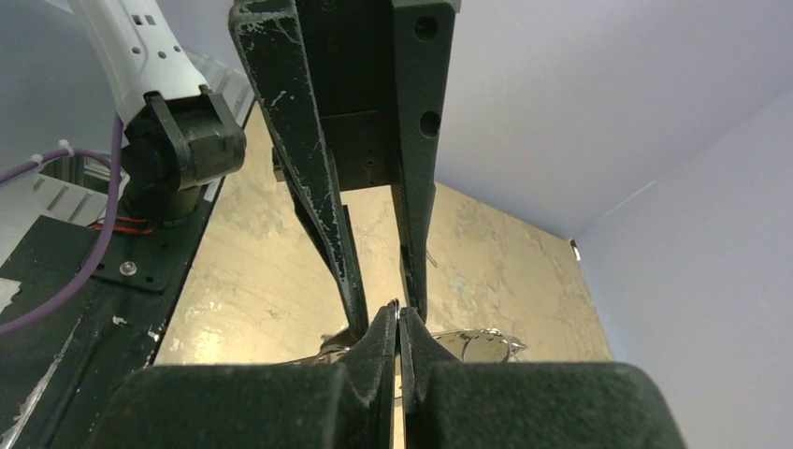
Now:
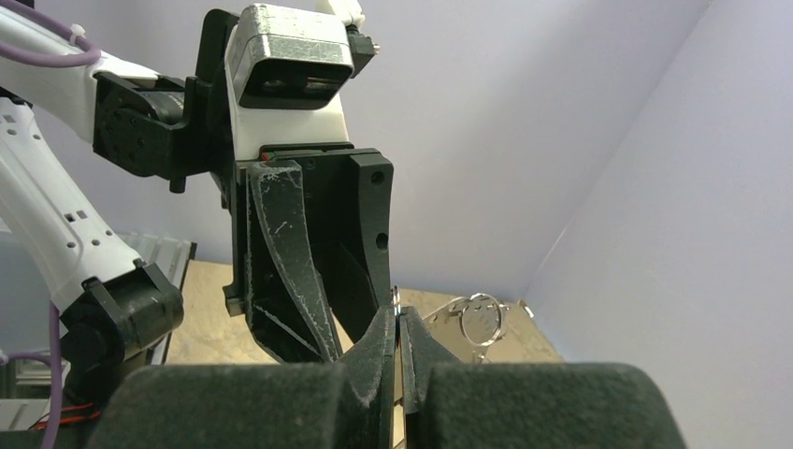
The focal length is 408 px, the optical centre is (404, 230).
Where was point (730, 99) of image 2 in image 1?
out of view
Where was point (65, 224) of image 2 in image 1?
[132, 26]
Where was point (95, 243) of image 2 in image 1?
[162, 56]
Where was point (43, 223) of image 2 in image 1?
[109, 17]
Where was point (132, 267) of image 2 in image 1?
[197, 92]
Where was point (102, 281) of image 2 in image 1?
[164, 98]
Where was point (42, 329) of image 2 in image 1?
[106, 134]
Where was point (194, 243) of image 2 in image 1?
hidden
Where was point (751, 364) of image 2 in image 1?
out of view
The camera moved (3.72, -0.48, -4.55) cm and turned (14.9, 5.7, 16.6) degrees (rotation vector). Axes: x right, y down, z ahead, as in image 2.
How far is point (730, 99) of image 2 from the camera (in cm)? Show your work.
Same point in image 1: out of view, so can't triangulate
Estimated depth: about 66.9 cm
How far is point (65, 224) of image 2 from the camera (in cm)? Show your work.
Same point in image 1: (132, 26)
Lens distortion: small
Corrected for the turn = (132, 26) rotated by (-14.9, -5.7, -16.6) degrees = (57, 224)
Shift in x = 57 - 65 = -8 px, too small to triangulate
Estimated depth: about 35.8 cm
